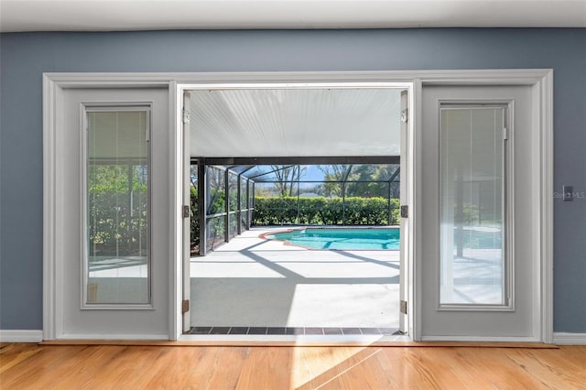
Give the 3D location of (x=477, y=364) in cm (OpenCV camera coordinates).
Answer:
(120, 111, 219)

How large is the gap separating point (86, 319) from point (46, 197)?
0.98 metres

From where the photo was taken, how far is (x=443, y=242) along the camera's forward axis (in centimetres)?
258

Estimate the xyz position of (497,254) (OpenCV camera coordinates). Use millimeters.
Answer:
(1574, 454, 2590)

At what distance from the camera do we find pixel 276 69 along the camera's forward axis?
2543mm

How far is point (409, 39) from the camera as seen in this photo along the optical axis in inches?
99.3

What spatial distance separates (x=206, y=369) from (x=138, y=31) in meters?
2.46

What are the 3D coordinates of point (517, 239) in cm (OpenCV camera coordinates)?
(171, 34, 256)

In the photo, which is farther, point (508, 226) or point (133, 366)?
point (508, 226)

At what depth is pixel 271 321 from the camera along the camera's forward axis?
303cm

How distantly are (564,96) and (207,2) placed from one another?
2.66m

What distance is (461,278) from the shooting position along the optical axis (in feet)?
8.48

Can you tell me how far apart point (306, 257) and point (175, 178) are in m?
4.28

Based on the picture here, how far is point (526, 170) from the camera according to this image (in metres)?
2.55

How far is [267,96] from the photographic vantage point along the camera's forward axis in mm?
3660

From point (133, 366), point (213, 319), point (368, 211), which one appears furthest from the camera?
point (368, 211)

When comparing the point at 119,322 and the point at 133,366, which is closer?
the point at 133,366

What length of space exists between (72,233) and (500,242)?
3.30 m

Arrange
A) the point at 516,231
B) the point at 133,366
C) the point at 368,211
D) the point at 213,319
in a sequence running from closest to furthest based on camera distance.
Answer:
the point at 133,366 → the point at 516,231 → the point at 213,319 → the point at 368,211

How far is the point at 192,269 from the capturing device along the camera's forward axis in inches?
214

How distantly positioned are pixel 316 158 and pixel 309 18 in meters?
5.86

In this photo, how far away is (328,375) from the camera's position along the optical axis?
2049mm

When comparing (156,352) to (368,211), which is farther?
(368,211)
